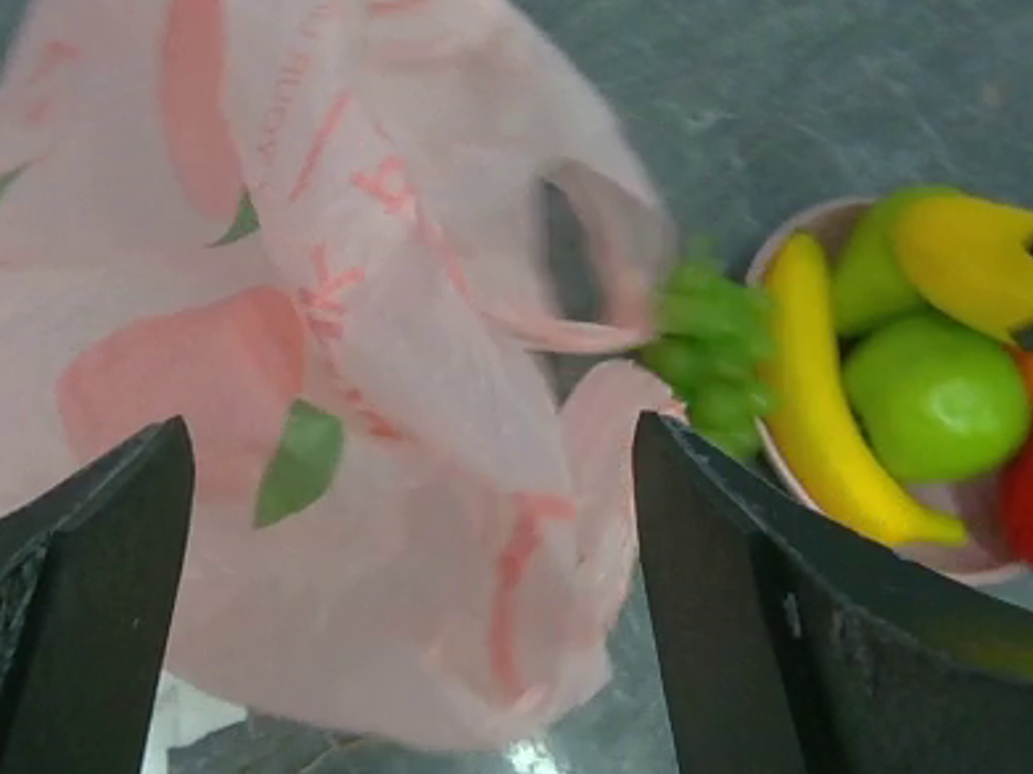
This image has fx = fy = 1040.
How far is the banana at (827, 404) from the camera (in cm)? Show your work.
Physical span: about 13.6 cm
Edge pixels: (764, 278), (897, 542)
Span in pixels = sqrt((897 - 764)^2 + (542 - 278)^2) = 296 px
Distance from the camera = focal length * physical span / span in pixels = 1040 * 13.6 / 296 = 47.8 cm
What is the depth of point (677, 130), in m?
0.570
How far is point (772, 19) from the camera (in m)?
0.618
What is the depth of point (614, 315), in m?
0.476
